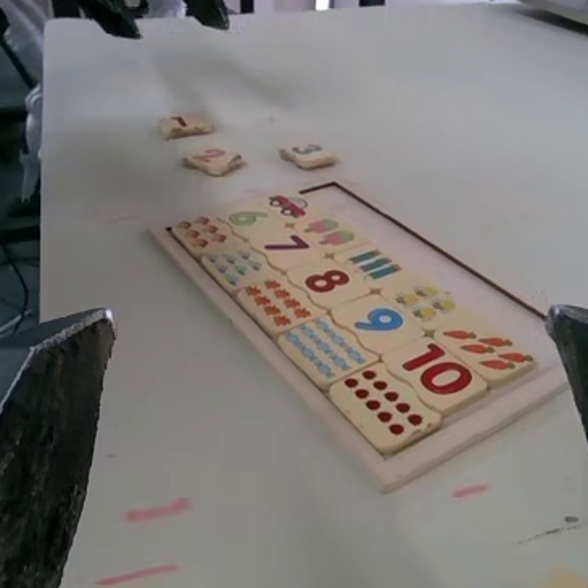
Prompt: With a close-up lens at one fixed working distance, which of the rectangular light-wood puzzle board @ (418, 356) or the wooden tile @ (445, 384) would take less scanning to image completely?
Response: The wooden tile.

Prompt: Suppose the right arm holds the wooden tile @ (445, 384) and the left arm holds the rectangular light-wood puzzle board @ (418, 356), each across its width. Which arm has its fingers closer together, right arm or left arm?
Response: Right arm.

